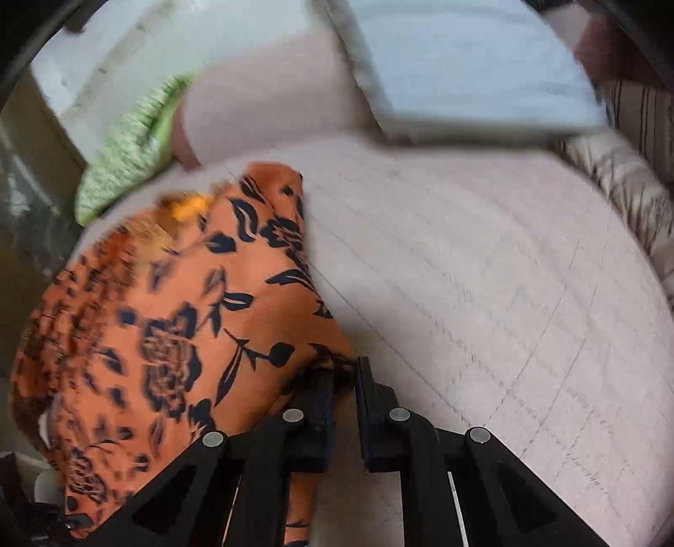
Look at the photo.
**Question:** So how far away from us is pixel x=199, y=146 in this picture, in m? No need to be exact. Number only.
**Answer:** 0.45

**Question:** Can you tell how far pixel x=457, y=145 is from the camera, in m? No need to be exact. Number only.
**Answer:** 0.27

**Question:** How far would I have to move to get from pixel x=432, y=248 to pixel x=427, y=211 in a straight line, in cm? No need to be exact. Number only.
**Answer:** 5

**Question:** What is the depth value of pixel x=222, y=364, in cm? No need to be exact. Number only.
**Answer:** 12

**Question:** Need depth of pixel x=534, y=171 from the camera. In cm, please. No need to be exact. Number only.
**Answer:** 21

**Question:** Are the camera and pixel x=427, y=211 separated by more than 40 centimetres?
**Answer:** no

